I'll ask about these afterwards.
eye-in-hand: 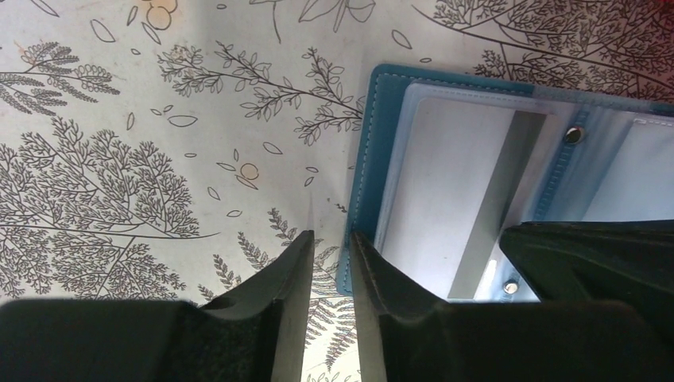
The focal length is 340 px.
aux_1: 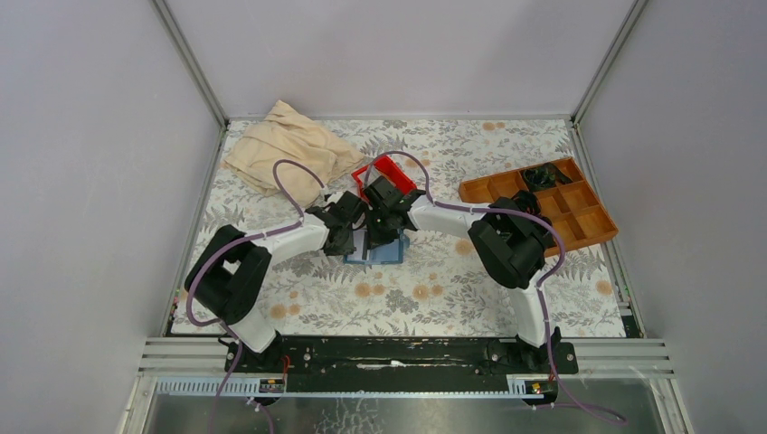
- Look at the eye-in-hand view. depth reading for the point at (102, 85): 5 inches
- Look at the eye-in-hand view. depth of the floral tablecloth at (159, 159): 5 inches
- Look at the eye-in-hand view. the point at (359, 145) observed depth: 5 inches
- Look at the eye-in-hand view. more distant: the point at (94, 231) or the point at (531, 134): the point at (94, 231)
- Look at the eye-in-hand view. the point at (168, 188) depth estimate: 6 inches
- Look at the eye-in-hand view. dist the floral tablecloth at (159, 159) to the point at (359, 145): 3 inches
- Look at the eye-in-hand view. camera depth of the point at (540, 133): 5 inches
